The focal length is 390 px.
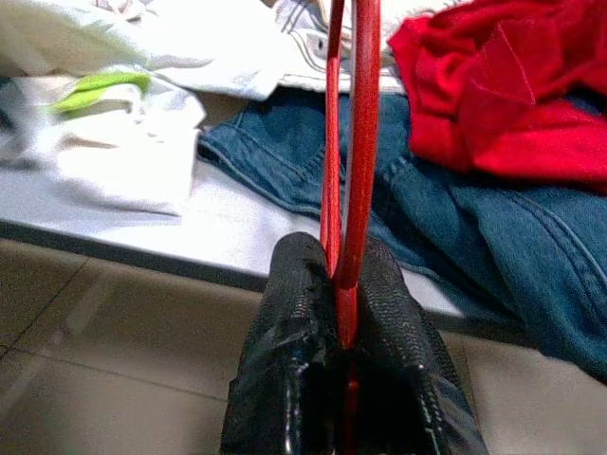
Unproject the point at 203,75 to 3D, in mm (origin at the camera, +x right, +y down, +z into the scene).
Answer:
(-70, -108, 276)

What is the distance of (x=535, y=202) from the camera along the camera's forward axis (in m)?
0.182

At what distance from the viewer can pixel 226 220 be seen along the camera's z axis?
9.10 inches

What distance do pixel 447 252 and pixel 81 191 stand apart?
211 mm

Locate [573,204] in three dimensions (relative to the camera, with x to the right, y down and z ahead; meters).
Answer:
(0.129, -0.009, 0.177)

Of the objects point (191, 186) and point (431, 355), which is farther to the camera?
point (191, 186)

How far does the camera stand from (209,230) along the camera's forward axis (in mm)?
222

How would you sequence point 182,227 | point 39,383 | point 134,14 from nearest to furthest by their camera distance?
point 182,227 → point 134,14 → point 39,383

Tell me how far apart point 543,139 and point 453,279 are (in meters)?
0.087

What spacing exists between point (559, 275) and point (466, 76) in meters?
0.132

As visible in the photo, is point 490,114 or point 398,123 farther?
point 398,123

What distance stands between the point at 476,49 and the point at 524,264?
17.4cm

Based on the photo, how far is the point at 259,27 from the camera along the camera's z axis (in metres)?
0.303

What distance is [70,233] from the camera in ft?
0.665

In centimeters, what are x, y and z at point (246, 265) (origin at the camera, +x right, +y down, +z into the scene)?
(-2.9, 2.3, 20.6)

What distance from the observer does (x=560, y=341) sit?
0.531ft

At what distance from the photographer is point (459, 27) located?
0.864ft

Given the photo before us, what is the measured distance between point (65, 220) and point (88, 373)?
32.68 inches

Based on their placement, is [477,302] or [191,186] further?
[191,186]

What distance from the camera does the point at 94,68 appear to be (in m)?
0.274

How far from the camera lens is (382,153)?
23.3 centimetres

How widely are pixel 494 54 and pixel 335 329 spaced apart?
0.205 meters

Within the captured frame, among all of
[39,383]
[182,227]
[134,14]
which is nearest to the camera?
[182,227]
